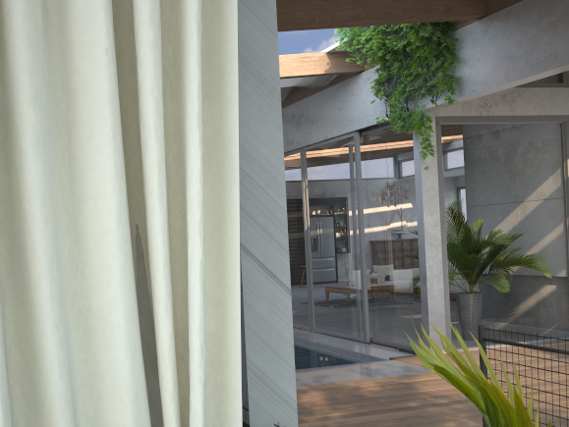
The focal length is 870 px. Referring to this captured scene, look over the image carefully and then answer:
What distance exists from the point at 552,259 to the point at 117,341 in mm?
9129

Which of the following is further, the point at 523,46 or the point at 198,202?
the point at 523,46

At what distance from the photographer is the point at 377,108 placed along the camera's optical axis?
1070 centimetres

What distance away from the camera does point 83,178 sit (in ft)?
6.73

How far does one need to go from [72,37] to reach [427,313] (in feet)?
26.7

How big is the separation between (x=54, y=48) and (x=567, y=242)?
934cm

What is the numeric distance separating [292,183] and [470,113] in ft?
13.1

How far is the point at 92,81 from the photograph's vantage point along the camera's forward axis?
6.64 feet

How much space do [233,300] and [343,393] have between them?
5670 mm

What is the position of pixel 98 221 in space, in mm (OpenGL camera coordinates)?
(-437, -18, -2029)

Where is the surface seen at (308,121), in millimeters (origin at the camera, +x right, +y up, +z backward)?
(335, 1335, -12746)

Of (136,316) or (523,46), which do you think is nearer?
(136,316)

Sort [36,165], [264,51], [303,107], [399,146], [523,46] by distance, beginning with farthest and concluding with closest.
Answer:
1. [303,107]
2. [399,146]
3. [523,46]
4. [264,51]
5. [36,165]

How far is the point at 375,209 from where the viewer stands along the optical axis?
436 inches

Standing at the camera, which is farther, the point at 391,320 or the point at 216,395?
the point at 391,320

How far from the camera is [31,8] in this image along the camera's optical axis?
77.2 inches

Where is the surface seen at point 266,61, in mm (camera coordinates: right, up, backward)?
(-49, 407, -2356)

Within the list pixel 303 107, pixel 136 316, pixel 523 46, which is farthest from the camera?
pixel 303 107

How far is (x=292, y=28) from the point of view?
26.0 feet

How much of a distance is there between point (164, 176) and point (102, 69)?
29 centimetres

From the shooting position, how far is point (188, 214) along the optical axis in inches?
82.9

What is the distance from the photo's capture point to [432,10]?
27.5 ft

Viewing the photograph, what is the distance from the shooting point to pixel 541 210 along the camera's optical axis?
10412mm
